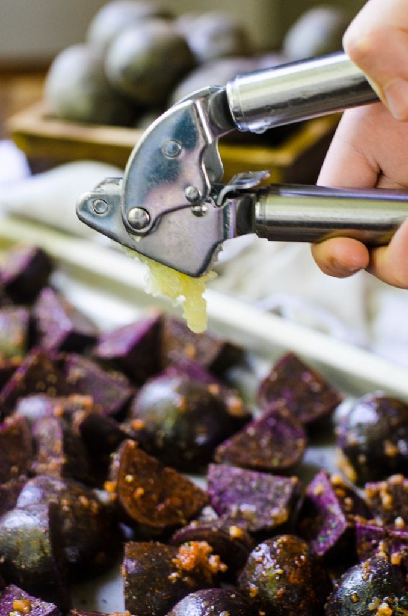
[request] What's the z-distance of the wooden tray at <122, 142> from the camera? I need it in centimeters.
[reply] 65.7
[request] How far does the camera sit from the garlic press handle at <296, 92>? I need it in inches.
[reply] 12.9
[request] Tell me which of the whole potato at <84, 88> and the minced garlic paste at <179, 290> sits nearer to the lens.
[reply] minced garlic paste
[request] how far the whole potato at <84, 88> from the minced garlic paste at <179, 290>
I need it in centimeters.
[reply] 35.5
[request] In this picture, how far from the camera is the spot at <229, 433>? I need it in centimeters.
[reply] 45.4
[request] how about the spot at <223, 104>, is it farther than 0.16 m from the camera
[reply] yes
